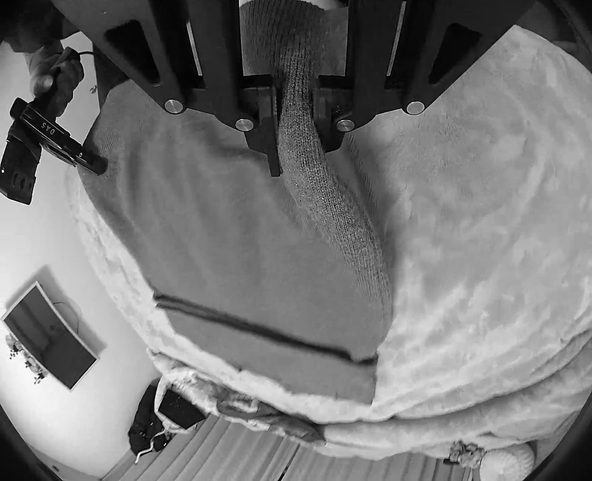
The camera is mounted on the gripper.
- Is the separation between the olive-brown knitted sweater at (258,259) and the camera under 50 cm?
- Yep
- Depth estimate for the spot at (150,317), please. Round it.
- 54 cm
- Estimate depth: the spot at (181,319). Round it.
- 38 cm
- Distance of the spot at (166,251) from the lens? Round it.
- 27 cm
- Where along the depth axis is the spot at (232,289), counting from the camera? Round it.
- 26 cm
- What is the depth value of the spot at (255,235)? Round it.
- 19 cm
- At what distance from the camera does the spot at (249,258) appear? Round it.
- 22 cm
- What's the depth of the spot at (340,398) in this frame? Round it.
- 35 cm
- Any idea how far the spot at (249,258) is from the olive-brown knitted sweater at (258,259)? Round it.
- 1 cm
